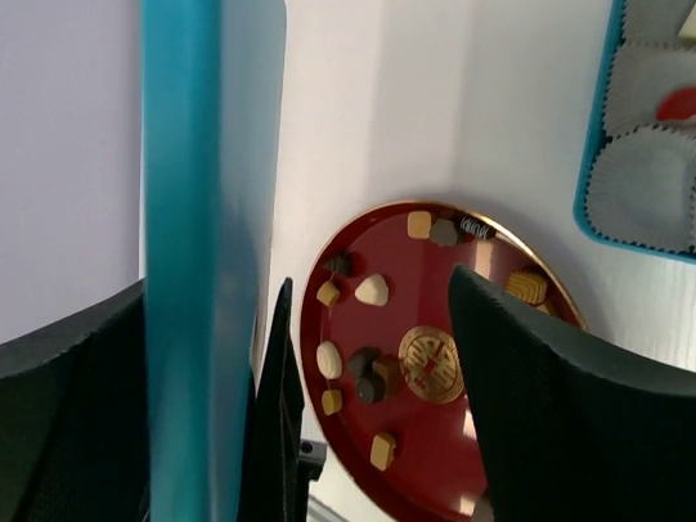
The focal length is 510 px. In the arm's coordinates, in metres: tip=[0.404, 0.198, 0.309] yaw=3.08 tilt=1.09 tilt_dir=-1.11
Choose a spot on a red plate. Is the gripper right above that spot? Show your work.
Red plate: pixel (434, 482)
Where the gripper would land: (601, 241)
Offset right in the image: about -0.139 m
Offset up in the image: about -0.227 m
Image right, in the arm's axes = (cos(yaw), sin(yaw)) = (cos(3.08), sin(3.08)) = (-0.998, 0.062)
Image up, in the arm's axes = (-sin(yaw), cos(yaw)) = (-0.062, -0.998)
Move = offset right * image right + offset up * image up = -0.139 * (-0.998, 0.062) + (-0.227) * (-0.062, -0.998) = (0.153, 0.218) m
New position = tip + move = (0.404, 0.198) + (0.153, 0.218) = (0.557, 0.416) m
Length of the move = sqrt(0.153^2 + 0.218^2) = 0.266 m
Lined up (within 0.02 m)? 0.266 >= 0.02, so no
